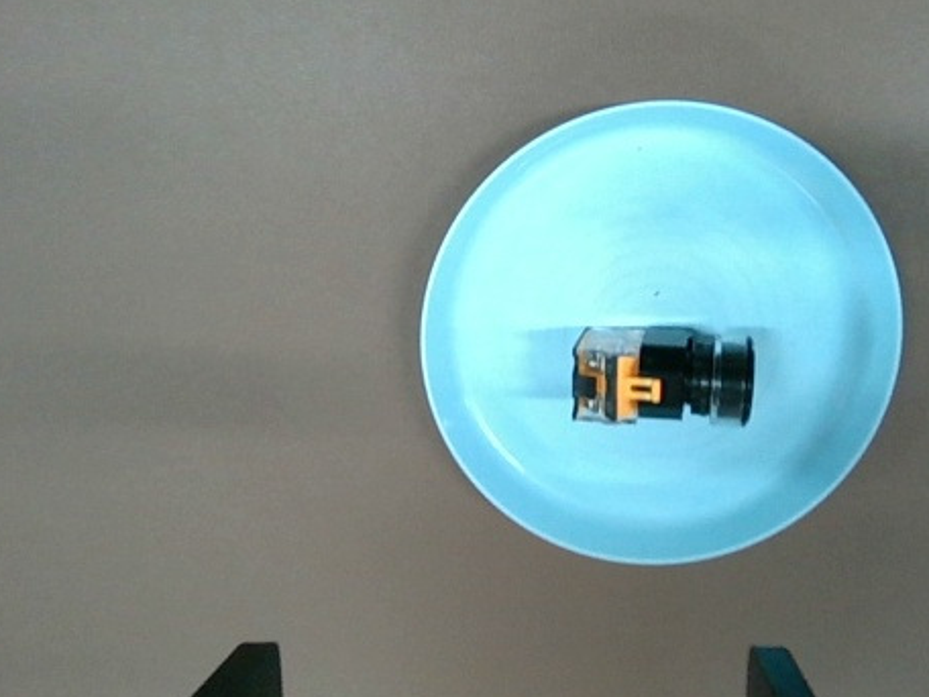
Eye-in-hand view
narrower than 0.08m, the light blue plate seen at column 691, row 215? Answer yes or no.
No.

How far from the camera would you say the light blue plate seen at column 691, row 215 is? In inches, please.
Somewhere near 12.0in.

